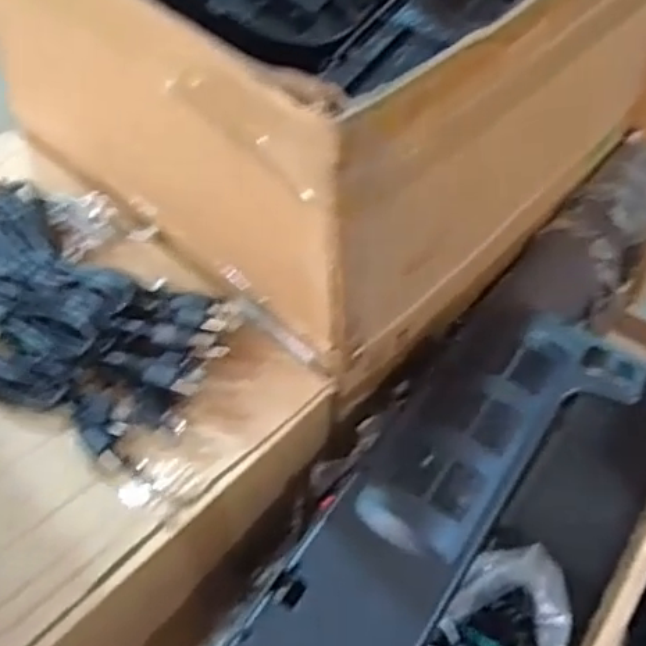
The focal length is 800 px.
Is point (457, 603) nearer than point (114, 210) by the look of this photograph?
Yes

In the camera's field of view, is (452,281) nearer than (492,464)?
No

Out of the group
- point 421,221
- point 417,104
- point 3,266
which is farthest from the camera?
point 3,266

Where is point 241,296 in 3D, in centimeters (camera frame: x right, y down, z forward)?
(-7.9, -2.6, 76.4)

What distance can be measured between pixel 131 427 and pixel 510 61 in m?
0.444

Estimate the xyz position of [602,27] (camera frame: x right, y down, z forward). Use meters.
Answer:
(0.279, -0.296, 0.782)

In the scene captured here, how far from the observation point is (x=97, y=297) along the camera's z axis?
2.369ft

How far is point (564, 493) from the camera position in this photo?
0.995 metres

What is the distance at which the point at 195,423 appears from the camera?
2.324 ft

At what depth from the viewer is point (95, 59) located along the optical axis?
0.772 metres

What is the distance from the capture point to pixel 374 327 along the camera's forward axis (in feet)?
2.299

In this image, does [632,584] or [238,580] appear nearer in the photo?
[632,584]

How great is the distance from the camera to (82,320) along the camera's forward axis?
0.709m

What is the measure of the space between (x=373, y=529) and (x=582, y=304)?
1.229 feet

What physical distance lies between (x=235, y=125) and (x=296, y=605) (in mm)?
363

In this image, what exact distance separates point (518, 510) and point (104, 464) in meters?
0.539

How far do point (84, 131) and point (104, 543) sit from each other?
1.456ft

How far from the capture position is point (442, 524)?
0.656 metres

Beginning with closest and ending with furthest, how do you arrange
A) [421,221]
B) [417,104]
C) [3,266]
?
[417,104] → [421,221] → [3,266]

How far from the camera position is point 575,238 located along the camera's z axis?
2.964ft

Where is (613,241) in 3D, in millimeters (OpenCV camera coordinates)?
(333, -95, 925)

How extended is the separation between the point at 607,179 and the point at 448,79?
1.552 feet

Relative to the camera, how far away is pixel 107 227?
826mm
